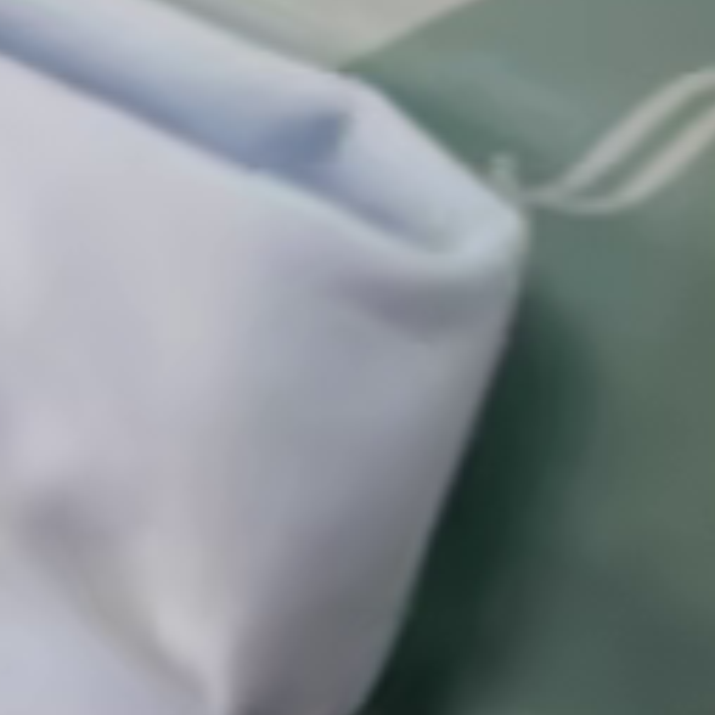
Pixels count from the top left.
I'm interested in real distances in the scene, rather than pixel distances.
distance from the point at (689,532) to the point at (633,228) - 1.2in.
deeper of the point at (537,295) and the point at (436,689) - The point at (436,689).
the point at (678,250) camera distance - 4.8in.
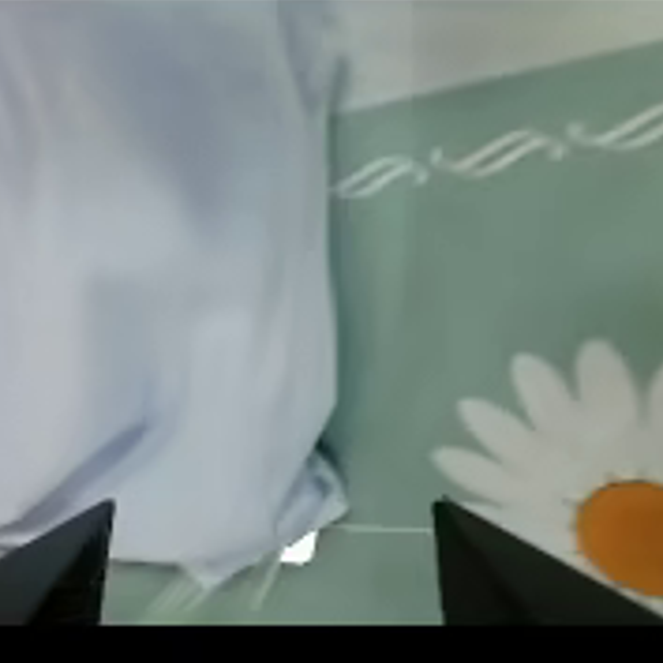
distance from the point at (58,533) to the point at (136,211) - 5.1in.
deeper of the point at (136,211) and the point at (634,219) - The point at (136,211).
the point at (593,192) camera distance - 8.4in.
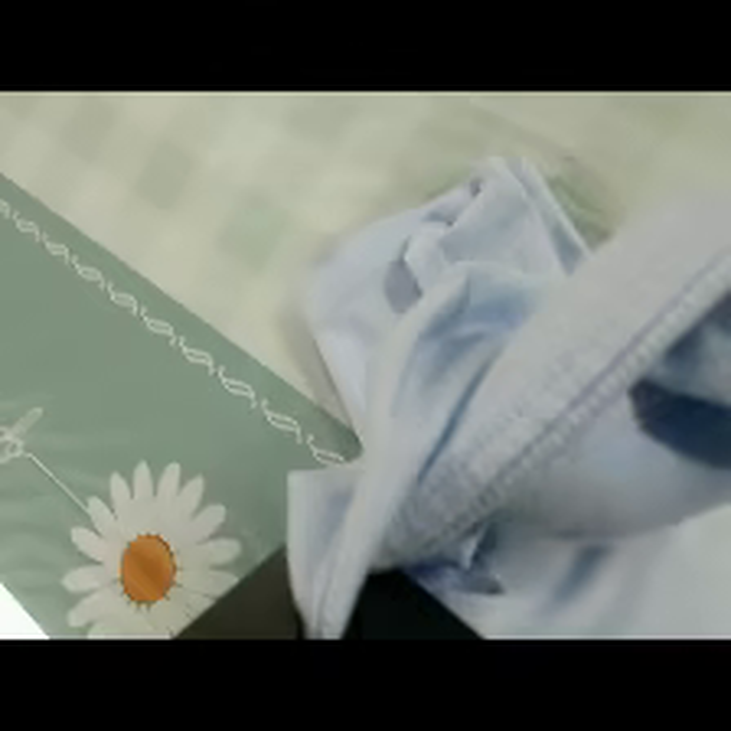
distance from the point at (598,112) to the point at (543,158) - 1.3in.
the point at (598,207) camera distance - 13.7in.
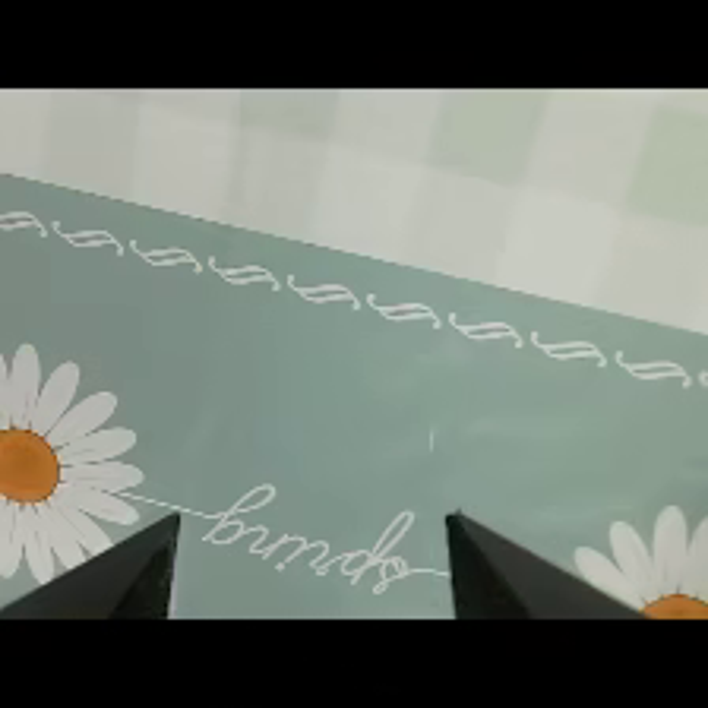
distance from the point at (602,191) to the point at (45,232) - 9.1in.
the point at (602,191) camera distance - 11.2in.
